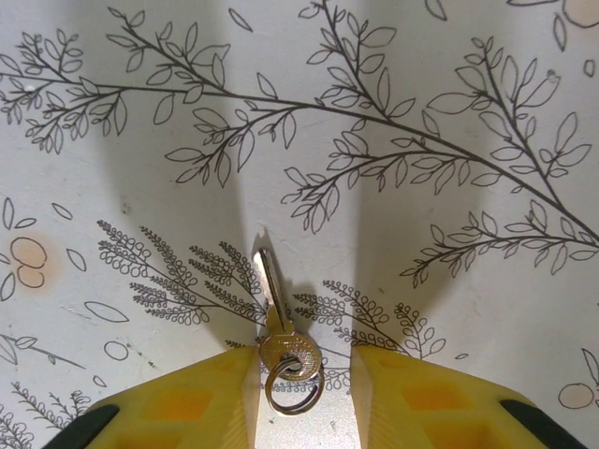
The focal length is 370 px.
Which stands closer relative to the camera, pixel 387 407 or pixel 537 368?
pixel 387 407

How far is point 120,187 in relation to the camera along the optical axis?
3.23 inches

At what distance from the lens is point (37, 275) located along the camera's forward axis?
90 millimetres

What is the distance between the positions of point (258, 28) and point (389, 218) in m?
0.05

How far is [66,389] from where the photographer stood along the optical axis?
0.10 m

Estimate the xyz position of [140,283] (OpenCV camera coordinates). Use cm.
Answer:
(-3.9, 1.5, 8.9)

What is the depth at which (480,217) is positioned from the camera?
0.08 m

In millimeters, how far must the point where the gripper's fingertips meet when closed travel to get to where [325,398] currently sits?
12

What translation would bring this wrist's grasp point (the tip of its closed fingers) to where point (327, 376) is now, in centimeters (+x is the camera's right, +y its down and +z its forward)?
(0.5, 0.4, 0.0)

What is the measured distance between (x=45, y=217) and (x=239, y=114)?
0.172ft

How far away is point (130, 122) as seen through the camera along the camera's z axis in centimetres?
7.8

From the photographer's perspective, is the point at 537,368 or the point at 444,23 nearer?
the point at 444,23

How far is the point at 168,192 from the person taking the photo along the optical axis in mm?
82

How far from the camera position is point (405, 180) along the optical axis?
0.08 metres

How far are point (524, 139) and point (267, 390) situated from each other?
82mm

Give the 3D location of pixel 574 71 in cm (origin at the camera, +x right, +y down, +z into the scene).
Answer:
(5.3, -3.0, 7.1)

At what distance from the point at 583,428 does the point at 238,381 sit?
0.09 meters

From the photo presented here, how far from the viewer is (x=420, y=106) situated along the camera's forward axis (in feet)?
0.24

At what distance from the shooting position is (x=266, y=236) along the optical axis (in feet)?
0.27

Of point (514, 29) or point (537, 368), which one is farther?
point (537, 368)

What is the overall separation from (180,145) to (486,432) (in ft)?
0.26

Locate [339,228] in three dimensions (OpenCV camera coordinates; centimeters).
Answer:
(0.8, 0.1, 8.2)

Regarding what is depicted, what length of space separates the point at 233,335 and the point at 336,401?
0.107ft

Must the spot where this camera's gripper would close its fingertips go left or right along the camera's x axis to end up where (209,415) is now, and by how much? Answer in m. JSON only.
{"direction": "left", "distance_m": 0.017}
